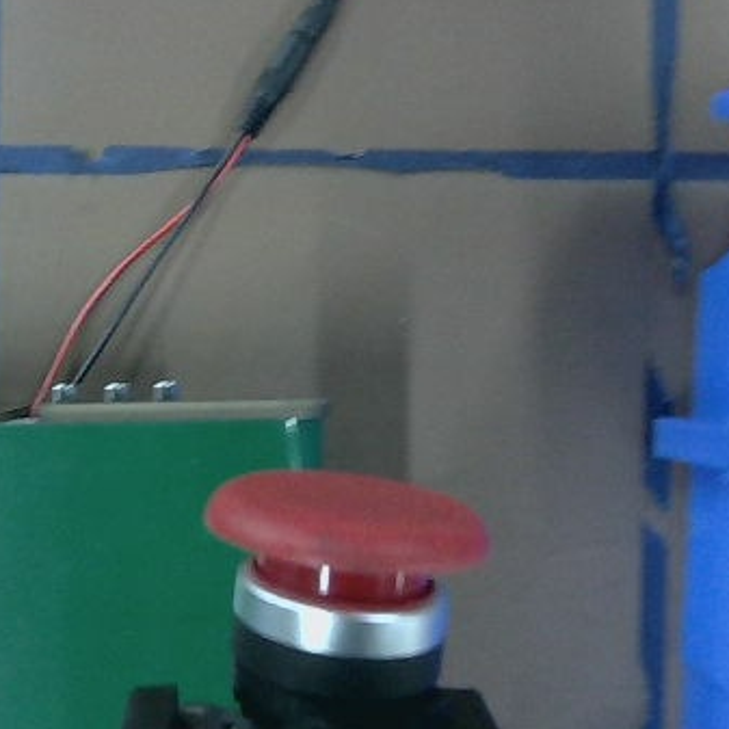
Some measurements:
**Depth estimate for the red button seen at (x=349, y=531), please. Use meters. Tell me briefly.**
The camera sees the red button seen at (x=349, y=531) at a depth of 0.144 m.

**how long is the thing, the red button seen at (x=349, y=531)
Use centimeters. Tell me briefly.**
From one end to the other, the red button seen at (x=349, y=531) is roughly 4.1 cm.

